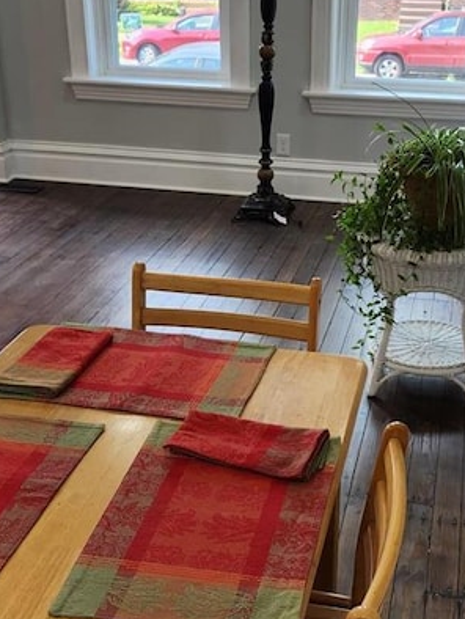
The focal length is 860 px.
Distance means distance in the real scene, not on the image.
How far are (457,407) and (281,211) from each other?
2.05 meters

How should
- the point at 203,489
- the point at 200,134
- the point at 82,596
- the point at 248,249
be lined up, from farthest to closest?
the point at 200,134 > the point at 248,249 > the point at 203,489 > the point at 82,596

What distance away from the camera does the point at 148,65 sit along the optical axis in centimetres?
501

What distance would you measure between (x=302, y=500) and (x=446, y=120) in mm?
3757

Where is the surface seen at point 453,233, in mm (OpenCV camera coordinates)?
(648, -223, 2497)

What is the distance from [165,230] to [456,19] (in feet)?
6.16

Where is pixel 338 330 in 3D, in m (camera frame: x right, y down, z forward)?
(0.41, 0.08, 3.31)

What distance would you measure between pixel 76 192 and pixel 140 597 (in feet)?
14.0

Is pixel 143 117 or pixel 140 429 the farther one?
pixel 143 117

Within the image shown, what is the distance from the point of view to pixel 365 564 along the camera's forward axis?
1.26 meters

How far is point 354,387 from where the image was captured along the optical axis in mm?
1511

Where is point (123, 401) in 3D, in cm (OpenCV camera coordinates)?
(-18, 15, 147)

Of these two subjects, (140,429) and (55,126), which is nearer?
(140,429)

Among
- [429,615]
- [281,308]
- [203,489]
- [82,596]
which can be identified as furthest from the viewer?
[281,308]

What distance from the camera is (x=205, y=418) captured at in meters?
1.37

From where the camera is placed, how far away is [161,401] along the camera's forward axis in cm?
147

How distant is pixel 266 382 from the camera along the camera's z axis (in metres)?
1.54

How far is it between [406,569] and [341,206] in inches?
116

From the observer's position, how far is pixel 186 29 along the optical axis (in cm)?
487

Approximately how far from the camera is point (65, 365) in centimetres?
156

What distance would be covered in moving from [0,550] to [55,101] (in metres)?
4.35

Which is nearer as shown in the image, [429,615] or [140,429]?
[140,429]

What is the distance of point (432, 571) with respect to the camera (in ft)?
6.81
